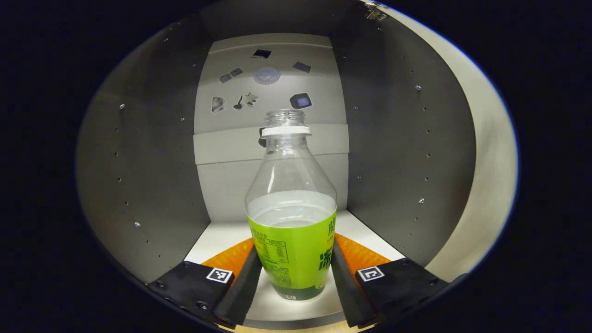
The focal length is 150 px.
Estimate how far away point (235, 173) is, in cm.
29.6
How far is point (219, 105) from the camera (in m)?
0.272
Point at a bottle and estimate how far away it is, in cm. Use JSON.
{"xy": [290, 199], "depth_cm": 8.2}
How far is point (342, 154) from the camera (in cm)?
32.3
